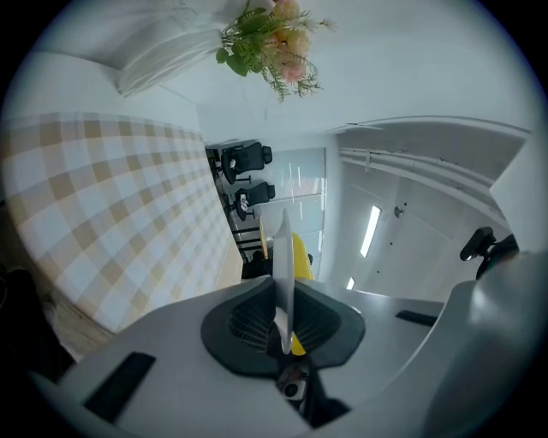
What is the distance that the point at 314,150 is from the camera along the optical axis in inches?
101.23

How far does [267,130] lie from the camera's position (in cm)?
144.8

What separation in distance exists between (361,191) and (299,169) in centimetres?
164.7

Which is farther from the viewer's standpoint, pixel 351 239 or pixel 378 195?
pixel 351 239

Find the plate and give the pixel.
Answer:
[282, 256]

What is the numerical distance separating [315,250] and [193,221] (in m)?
3.947

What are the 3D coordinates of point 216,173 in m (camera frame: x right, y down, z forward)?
(-1.043, -0.734, 2.093)

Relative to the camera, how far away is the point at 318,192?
9.984 feet

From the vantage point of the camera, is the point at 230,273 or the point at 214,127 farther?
the point at 214,127

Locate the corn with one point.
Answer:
(300, 254)

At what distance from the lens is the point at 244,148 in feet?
6.734

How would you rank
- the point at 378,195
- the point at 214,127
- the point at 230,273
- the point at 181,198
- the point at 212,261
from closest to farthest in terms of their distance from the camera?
the point at 181,198
the point at 212,261
the point at 230,273
the point at 214,127
the point at 378,195

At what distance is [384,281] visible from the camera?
106.31 inches

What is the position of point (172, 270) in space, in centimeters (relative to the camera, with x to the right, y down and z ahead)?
(-23.5, 12.7, 23.6)

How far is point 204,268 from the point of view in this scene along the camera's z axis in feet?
1.217

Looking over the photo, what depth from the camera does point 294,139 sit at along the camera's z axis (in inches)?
94.39

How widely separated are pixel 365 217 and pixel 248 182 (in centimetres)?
299.6

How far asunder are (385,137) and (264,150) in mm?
2379

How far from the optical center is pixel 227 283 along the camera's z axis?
1.682ft
